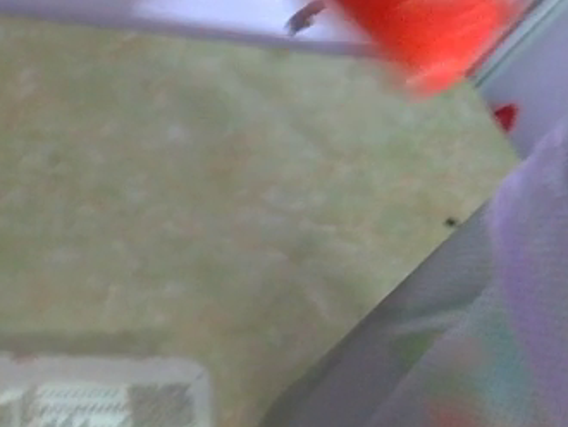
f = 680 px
**Question:** Is the point at x=314, y=216 located more distant from the camera compared to the point at x=255, y=18? (Y/N)
**Answer:** N

**Question:** Is the point at x=76, y=281 located more distant from the camera compared to the point at x=109, y=162? (Y/N)
**Answer:** N

**Question:** Is the point at x=276, y=331 located more distant from the camera compared to the point at x=532, y=355? (Y/N)
**Answer:** Y

**Question:** Let me check the distance from the point at x=52, y=42 to the point at x=255, y=18.
**Answer:** I'd say 22.1 centimeters.

**Question:** Between the point at x=76, y=281 and the point at x=276, y=331, what's the distance?
**Answer:** Somewhere around 14.8 centimeters.

**Question:** What's the depth to the point at x=52, y=42?
**Answer:** About 54.2 centimeters.

**Question:** How far would I have to move to get from the point at x=109, y=162 to the point at x=532, y=355 in a straight line?
**Answer:** That's roughly 35.6 centimeters.

